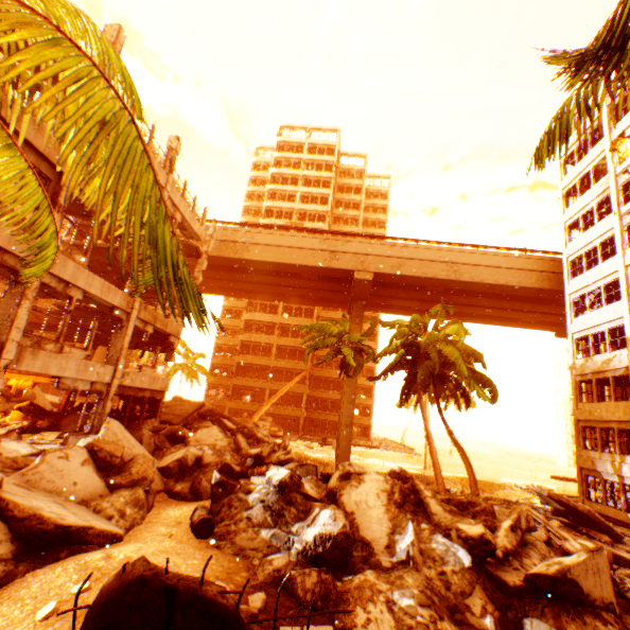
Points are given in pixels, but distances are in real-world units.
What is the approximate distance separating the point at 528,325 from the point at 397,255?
20.0 meters

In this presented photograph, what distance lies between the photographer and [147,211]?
500 cm

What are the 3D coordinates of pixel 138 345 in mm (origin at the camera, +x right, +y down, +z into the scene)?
(-10496, 1806, 20079)

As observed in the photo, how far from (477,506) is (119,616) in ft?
30.8

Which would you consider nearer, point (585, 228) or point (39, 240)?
point (39, 240)

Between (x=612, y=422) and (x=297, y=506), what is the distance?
21186 millimetres

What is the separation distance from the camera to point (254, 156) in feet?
199

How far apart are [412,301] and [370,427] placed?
2488 cm

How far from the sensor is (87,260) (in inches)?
472

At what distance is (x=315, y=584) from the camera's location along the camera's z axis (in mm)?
6642

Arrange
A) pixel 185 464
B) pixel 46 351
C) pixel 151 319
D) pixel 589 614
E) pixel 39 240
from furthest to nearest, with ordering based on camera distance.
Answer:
pixel 151 319 > pixel 185 464 > pixel 46 351 > pixel 589 614 > pixel 39 240

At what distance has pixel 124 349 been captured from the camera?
46.8ft

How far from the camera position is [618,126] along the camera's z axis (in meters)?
22.5

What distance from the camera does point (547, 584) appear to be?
664 cm

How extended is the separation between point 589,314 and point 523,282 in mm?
6604

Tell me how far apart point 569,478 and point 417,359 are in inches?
1132

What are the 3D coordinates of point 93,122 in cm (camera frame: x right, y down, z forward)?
(-181, -157, 281)

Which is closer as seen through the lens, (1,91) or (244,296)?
(1,91)

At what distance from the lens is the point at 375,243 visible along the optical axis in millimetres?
30253

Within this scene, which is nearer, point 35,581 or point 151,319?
point 35,581

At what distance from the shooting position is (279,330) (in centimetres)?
4666

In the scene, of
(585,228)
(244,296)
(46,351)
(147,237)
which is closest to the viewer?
(147,237)

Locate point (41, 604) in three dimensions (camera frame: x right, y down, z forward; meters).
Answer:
(-4.11, 4.35, 4.98)
